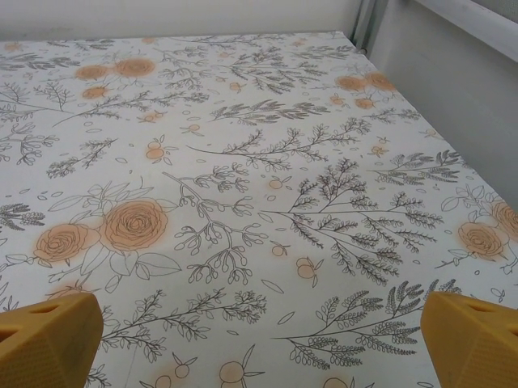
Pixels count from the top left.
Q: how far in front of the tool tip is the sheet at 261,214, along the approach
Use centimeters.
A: 11.3 cm.
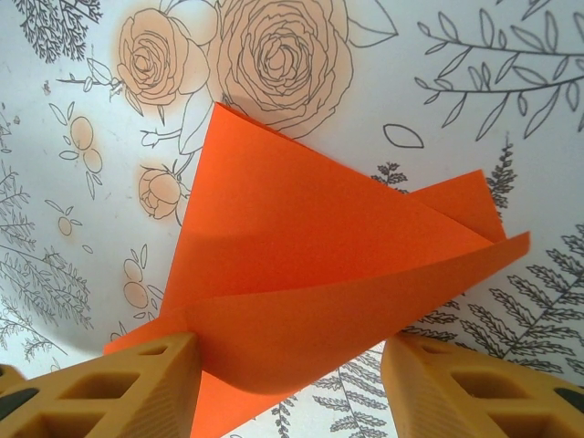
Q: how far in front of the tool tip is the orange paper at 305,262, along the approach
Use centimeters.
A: 1.0 cm.
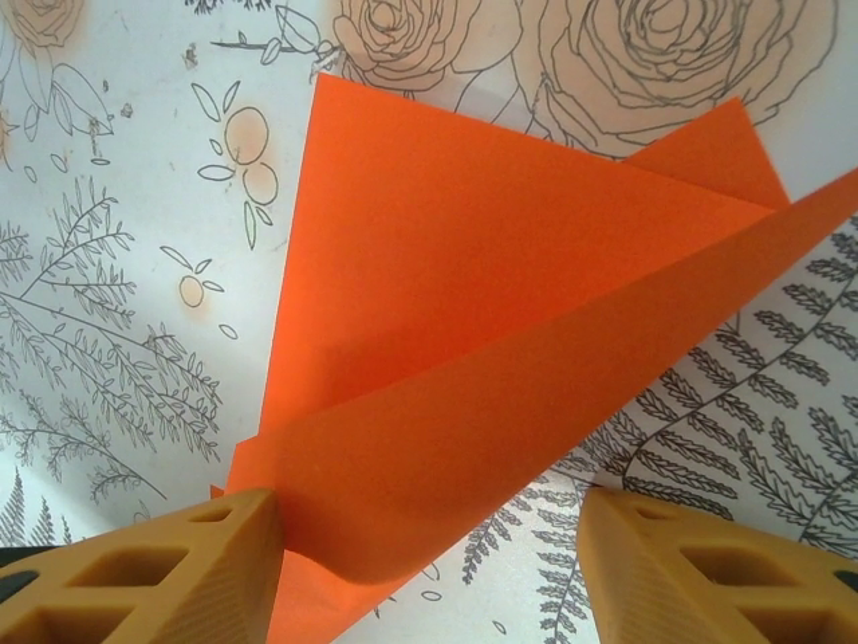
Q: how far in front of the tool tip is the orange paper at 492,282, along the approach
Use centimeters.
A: 1.3 cm.
